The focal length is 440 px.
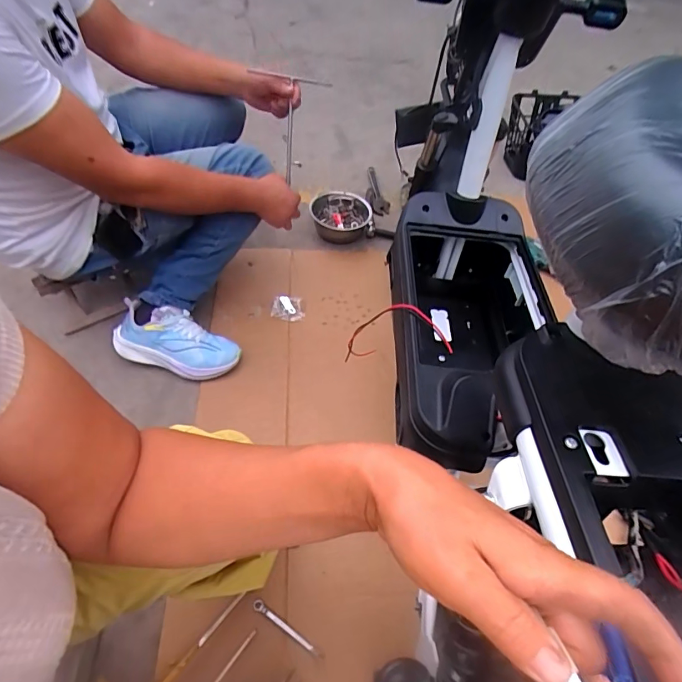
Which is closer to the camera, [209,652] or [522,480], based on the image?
[522,480]

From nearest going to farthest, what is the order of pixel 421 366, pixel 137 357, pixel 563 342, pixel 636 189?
pixel 636 189
pixel 563 342
pixel 421 366
pixel 137 357

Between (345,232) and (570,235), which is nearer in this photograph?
(570,235)

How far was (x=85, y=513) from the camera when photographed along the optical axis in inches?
10.77

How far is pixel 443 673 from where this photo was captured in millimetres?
409

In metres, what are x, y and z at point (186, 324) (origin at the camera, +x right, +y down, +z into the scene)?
(-0.339, -0.036, 0.966)

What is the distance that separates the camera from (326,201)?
1334 millimetres

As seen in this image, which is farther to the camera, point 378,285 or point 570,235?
point 378,285

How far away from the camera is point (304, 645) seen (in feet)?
2.307

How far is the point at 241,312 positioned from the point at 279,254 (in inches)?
9.28

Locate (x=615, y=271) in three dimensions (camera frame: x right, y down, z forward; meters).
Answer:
(0.140, -0.036, 0.224)

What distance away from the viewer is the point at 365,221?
1.313m

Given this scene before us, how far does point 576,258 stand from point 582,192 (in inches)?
1.52

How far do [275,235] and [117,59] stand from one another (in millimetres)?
531

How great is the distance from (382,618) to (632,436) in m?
0.574

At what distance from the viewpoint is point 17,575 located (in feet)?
0.712

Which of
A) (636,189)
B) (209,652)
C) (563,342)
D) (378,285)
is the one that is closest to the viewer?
(636,189)

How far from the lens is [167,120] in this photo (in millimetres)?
1024

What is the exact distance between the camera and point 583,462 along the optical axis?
12.06 inches

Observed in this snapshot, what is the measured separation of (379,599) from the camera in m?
0.747

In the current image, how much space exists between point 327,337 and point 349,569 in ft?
1.681

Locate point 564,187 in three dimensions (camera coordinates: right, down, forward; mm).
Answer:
(136, -93, 268)

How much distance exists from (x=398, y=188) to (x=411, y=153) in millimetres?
196
